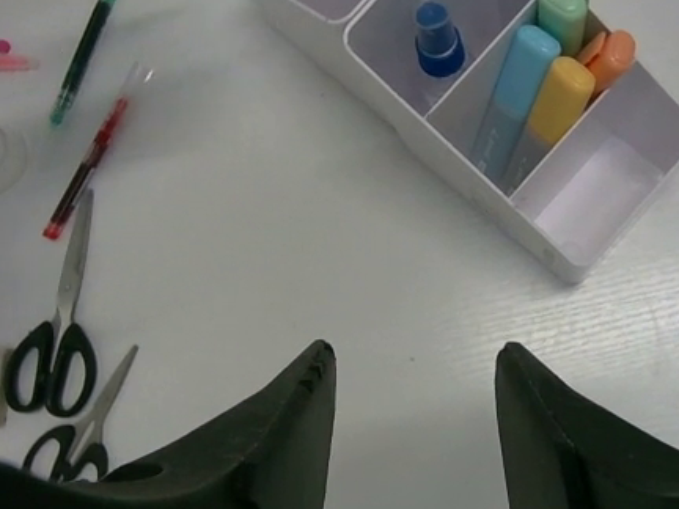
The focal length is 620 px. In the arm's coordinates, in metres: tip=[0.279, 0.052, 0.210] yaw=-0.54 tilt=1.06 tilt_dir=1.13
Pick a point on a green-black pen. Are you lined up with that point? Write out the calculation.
Green-black pen: pixel (85, 51)
Where the gripper would land, going straight down: (489, 377)
Gap right in the picture ≈ -0.288 m
Gap up in the picture ≈ 0.240 m
Picture right, in the arm's axes = (cos(yaw), sin(yaw)) = (cos(-0.54), sin(-0.54)) = (0.858, -0.514)
Picture up, in the arm's axes = (-sin(yaw), cos(yaw)) = (0.514, 0.858)
Move = gap right × picture right + gap up × picture up = -0.288 × (0.858, -0.514) + 0.240 × (0.514, 0.858) = (-0.124, 0.354) m
Goal = tip + move = (0.279, 0.052) + (-0.124, 0.354) = (0.155, 0.406) m
Length of the move = √((-0.124)² + 0.354²) = 0.375 m
Lined up (within 0.02 m)? 0.375 ≥ 0.02, so no
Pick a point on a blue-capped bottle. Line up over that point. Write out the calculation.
Blue-capped bottle: pixel (440, 51)
Where the gripper would land, going straight down: (489, 377)
Gap right in the picture ≈ -0.008 m
Gap up in the picture ≈ 0.146 m
Picture right, in the arm's axes = (cos(yaw), sin(yaw)) = (cos(-0.54), sin(-0.54)) = (0.858, -0.514)
Picture up, in the arm's axes = (-sin(yaw), cos(yaw)) = (0.514, 0.858)
Move = gap right × picture right + gap up × picture up = -0.008 × (0.858, -0.514) + 0.146 × (0.514, 0.858) = (0.068, 0.129) m
Goal = tip + move = (0.279, 0.052) + (0.068, 0.129) = (0.347, 0.181) m
Length of the move = √(0.068² + 0.129²) = 0.146 m
Lined up before moving (within 0.02 m)? 0.146 ≥ 0.02, so no
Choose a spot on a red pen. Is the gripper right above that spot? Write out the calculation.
Red pen: pixel (140, 74)
Where the gripper would land, going straight down: (489, 377)
Gap right in the picture ≈ -0.245 m
Gap up in the picture ≈ 0.219 m
Picture right, in the arm's axes = (cos(yaw), sin(yaw)) = (cos(-0.54), sin(-0.54)) = (0.858, -0.514)
Picture up, in the arm's axes = (-sin(yaw), cos(yaw)) = (0.514, 0.858)
Move = gap right × picture right + gap up × picture up = -0.245 × (0.858, -0.514) + 0.219 × (0.514, 0.858) = (-0.098, 0.314) m
Goal = tip + move = (0.279, 0.052) + (-0.098, 0.314) = (0.181, 0.366) m
Length of the move = √((-0.098)² + 0.314²) = 0.329 m
Lined up (within 0.02 m)? 0.329 ≥ 0.02, so no
